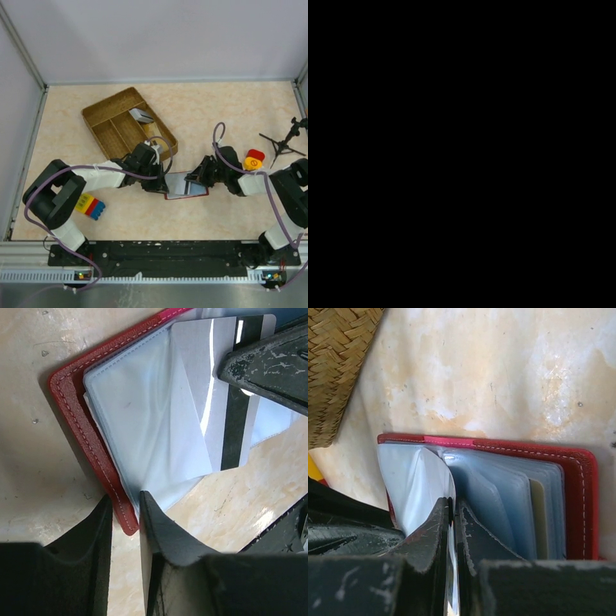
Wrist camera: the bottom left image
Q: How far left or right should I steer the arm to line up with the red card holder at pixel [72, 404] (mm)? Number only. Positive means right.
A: -22
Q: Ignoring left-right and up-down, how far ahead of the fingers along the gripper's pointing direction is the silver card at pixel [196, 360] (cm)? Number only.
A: 4.4
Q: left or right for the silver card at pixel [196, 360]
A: right
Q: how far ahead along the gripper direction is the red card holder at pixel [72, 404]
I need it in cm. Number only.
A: 1.0
